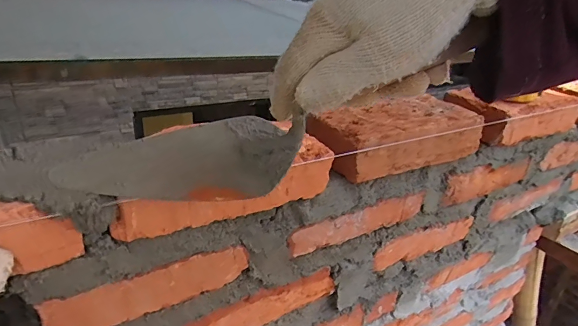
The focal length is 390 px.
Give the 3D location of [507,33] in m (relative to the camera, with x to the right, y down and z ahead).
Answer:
(0.118, -0.070, 0.209)

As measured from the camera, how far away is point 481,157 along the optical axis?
1.659 feet

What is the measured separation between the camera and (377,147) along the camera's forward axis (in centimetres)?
38.5

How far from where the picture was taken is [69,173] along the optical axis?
0.892 feet

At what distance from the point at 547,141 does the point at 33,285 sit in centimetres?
63.9

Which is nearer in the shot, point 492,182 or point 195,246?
point 195,246

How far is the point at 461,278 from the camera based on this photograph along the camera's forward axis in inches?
24.48

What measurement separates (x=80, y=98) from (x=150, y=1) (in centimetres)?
47.7

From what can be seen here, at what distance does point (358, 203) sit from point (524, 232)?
0.433 m

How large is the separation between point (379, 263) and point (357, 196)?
0.409ft

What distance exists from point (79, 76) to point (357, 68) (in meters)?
0.698

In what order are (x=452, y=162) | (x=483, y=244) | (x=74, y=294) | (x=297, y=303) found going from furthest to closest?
(x=483, y=244) → (x=452, y=162) → (x=297, y=303) → (x=74, y=294)

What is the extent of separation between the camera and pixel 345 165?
395 millimetres

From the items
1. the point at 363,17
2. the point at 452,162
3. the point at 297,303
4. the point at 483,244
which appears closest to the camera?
the point at 363,17

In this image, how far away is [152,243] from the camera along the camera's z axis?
0.302 m

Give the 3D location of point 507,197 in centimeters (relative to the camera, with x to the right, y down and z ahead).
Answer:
(32.9, 5.2, 58.1)

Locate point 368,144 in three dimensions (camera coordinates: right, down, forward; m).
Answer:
(0.078, -0.018, 0.379)

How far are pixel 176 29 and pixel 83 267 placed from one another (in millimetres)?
1488

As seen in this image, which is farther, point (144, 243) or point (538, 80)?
point (144, 243)

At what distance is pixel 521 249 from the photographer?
68.5 cm

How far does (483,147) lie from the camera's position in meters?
0.499

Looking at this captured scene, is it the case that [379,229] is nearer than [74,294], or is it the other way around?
[74,294]

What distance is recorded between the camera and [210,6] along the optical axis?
1648mm
